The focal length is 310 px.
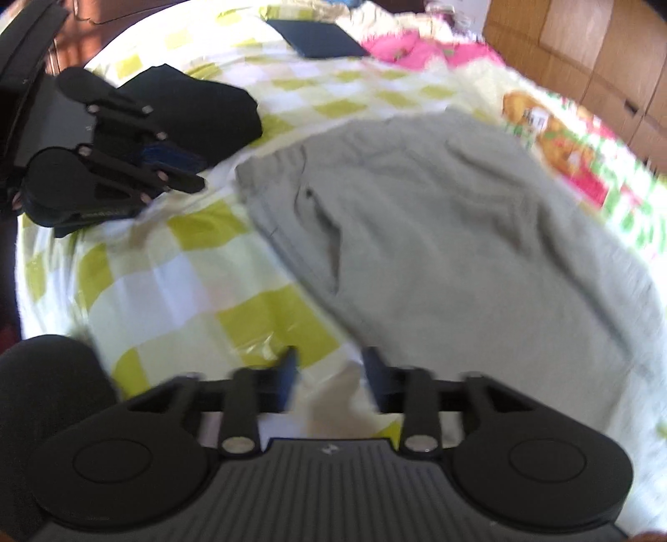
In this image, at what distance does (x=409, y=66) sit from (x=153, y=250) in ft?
2.075

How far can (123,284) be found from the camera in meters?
0.179

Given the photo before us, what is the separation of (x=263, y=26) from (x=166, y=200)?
506mm

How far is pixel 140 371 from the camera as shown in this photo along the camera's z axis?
14.7 cm

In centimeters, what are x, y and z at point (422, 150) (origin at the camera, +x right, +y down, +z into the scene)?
(9.9, -13.8, 30.5)

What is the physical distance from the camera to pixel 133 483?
0.124 feet

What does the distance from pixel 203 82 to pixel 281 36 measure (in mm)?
325

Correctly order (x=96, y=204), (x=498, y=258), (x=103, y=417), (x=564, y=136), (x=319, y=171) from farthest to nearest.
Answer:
(x=564, y=136) > (x=319, y=171) > (x=498, y=258) > (x=96, y=204) > (x=103, y=417)

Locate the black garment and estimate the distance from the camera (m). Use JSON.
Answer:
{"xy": [200, 113], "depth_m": 0.272}

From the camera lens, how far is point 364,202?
246 millimetres

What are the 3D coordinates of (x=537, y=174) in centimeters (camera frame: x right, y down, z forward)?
(25.4, -12.7, 30.4)

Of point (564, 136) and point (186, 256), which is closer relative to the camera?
point (186, 256)

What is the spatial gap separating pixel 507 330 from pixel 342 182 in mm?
178

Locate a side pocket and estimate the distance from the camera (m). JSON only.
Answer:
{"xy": [325, 234], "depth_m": 0.224}

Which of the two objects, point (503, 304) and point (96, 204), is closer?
point (96, 204)

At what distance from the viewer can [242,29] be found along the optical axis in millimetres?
450

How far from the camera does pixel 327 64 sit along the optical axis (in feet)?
1.560

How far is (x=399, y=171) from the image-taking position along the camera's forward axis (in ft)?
0.910

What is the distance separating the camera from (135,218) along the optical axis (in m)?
0.223
